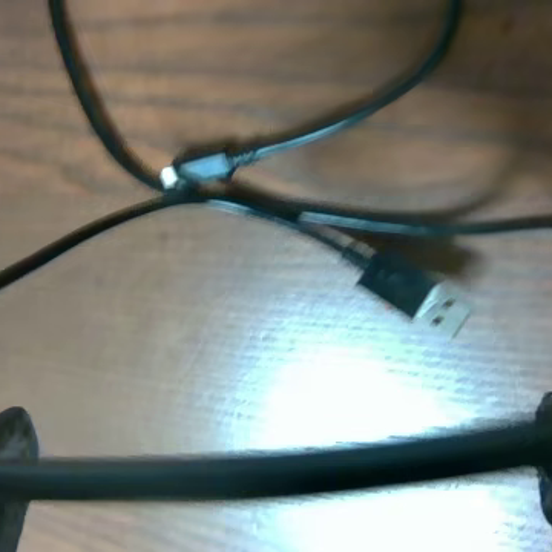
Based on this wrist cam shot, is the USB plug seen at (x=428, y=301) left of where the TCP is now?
No
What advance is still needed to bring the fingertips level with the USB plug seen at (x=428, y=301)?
72mm
